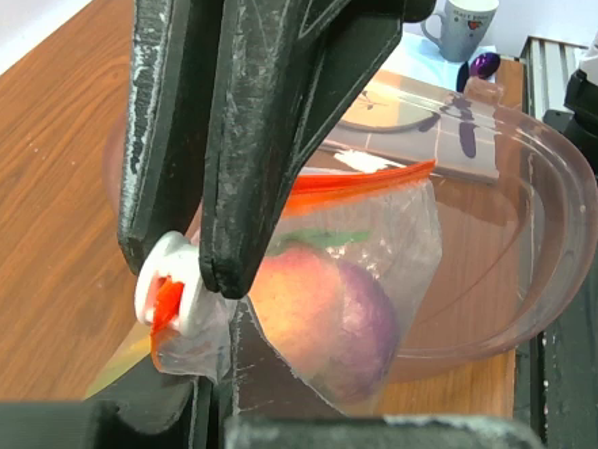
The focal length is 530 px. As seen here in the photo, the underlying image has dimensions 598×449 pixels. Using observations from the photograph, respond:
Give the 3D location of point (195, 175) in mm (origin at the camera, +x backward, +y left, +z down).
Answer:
(-85, 17, -8)

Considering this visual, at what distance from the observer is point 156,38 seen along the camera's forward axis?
0.074 meters

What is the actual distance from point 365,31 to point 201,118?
5.2 cm

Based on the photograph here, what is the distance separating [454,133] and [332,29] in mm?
532

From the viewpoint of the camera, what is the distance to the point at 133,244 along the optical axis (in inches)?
3.04

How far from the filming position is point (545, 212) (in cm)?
51.9

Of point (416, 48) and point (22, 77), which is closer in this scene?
point (22, 77)

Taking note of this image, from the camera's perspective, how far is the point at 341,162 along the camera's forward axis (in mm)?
621

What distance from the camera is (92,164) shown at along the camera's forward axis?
602 mm

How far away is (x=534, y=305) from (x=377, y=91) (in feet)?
1.236

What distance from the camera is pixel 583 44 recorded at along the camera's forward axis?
33.39 inches

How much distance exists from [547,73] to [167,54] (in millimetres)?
836

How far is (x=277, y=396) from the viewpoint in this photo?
0.079 m

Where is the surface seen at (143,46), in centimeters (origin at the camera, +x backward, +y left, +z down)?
(-7.4, 2.3, -2.6)

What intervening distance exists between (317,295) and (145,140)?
14.0cm

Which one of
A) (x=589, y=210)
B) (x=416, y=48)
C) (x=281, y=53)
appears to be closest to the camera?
(x=281, y=53)

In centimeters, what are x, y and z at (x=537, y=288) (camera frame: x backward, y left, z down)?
(-44.1, -19.1, 5.1)

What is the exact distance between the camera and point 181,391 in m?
0.077

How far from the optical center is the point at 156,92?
0.245 ft

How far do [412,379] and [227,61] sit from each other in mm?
407

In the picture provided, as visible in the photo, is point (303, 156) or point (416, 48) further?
point (416, 48)

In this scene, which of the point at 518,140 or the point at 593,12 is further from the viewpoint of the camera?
the point at 593,12

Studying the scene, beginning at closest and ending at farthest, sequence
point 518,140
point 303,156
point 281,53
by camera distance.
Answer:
point 281,53
point 303,156
point 518,140
